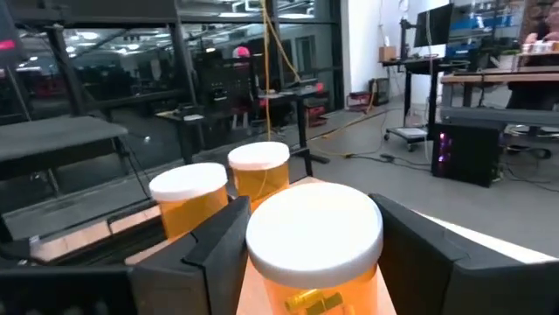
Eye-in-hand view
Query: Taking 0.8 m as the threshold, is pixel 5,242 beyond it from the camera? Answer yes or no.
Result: No
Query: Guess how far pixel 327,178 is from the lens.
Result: ~2.62 m
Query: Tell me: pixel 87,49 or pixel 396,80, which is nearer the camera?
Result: Pixel 87,49
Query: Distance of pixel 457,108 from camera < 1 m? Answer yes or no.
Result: No
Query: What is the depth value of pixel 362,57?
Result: ~4.69 m
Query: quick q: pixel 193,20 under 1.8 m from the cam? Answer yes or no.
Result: No
